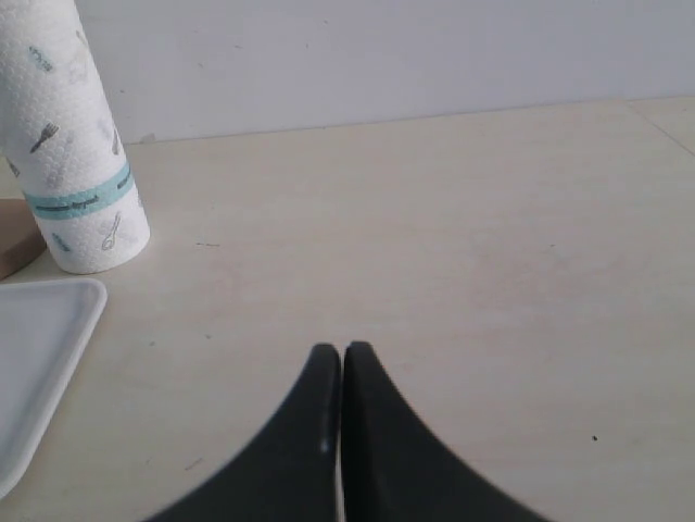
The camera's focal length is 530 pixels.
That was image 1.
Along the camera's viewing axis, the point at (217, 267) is 45.5 cm out.
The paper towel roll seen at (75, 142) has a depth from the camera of 39.6 cm.
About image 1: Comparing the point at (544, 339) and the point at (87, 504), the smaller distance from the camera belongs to the point at (87, 504).
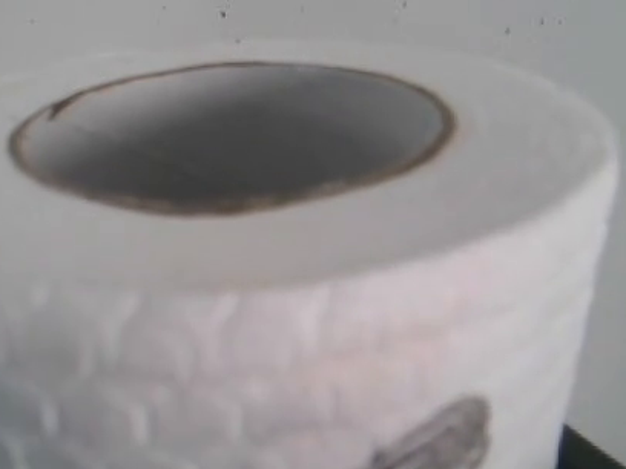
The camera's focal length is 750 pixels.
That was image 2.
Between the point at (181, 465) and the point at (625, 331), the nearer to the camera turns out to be the point at (181, 465).
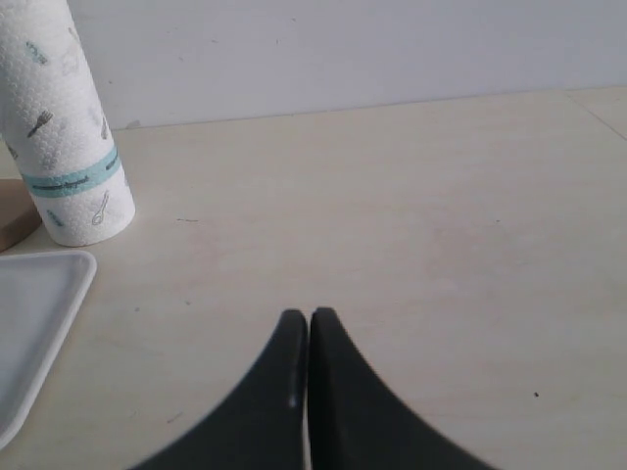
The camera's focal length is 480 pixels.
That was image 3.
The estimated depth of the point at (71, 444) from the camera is 29.3 cm.
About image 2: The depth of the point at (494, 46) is 31.5 cm.
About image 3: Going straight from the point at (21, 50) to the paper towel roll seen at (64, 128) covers 6.5 cm.
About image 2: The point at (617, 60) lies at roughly 29.5 cm from the camera.
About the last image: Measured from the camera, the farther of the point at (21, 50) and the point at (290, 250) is the point at (290, 250).
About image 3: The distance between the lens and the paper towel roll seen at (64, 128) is 39.3 cm.
